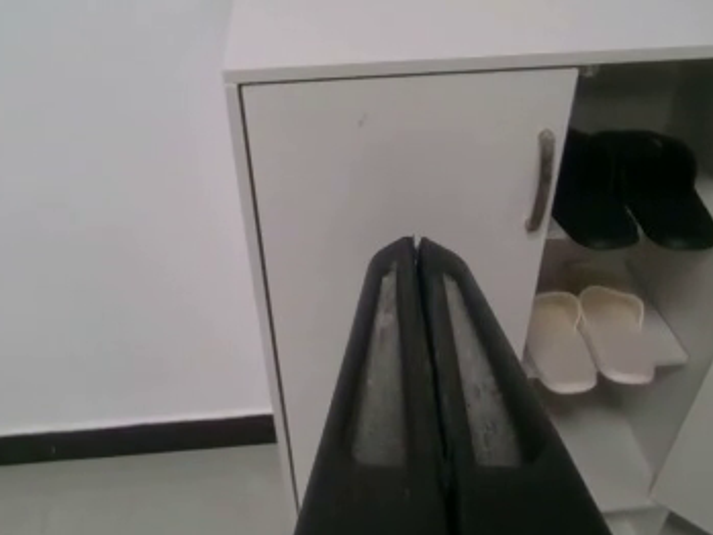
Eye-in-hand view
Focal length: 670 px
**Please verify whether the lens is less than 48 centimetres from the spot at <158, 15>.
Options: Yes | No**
No

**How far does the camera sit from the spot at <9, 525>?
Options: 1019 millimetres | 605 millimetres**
1019 millimetres

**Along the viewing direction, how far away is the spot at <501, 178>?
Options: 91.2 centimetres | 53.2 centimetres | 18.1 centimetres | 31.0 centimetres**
53.2 centimetres

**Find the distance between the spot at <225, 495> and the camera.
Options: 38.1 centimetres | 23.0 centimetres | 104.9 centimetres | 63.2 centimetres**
104.9 centimetres

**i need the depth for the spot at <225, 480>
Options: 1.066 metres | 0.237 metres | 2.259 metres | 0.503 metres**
1.066 metres

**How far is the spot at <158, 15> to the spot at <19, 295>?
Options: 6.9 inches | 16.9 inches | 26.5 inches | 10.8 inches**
16.9 inches

